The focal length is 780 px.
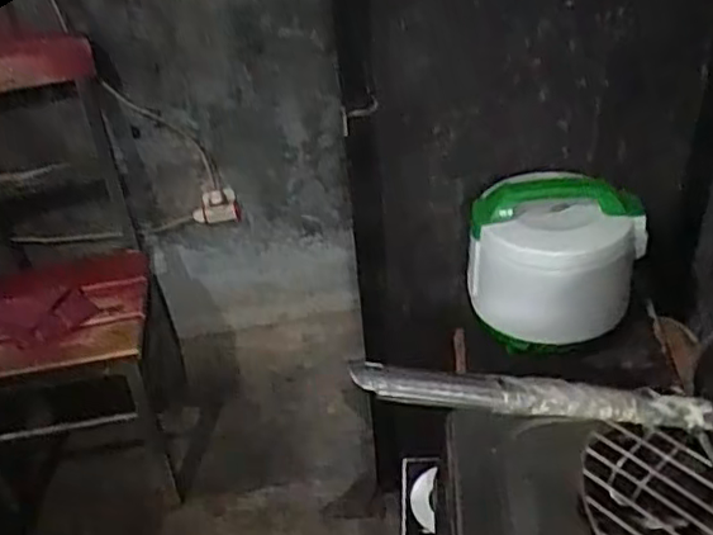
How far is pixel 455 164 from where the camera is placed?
1126 mm

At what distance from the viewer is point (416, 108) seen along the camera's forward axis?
3.474 feet

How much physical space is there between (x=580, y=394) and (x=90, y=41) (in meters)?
1.12

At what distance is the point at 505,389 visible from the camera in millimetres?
450

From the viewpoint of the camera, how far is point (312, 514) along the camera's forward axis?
5.154ft

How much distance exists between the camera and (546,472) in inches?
24.29

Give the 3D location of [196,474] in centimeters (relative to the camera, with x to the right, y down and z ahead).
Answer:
(-33.7, 43.8, 162.5)

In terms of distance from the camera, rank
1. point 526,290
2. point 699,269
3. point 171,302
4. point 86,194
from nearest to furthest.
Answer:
1. point 526,290
2. point 699,269
3. point 86,194
4. point 171,302

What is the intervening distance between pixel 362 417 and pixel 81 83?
2.895 ft

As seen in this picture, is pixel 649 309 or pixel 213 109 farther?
pixel 213 109

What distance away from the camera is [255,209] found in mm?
1648

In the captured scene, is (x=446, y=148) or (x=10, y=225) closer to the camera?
(x=446, y=148)

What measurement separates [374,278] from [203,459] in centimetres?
62.5

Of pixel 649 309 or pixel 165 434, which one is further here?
pixel 165 434

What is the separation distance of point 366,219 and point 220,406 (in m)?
0.69

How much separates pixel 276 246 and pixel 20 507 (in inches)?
29.42

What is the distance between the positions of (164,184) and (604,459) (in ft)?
3.92

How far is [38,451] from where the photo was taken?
5.276 ft

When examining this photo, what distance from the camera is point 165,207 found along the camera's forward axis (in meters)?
1.59

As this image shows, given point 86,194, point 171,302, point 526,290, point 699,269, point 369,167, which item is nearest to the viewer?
point 526,290

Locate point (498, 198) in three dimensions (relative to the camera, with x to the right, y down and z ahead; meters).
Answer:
(0.189, -0.091, 1.058)

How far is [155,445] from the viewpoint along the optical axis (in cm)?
161.3

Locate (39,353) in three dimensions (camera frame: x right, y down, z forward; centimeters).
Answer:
(-55.8, 15.1, 136.5)
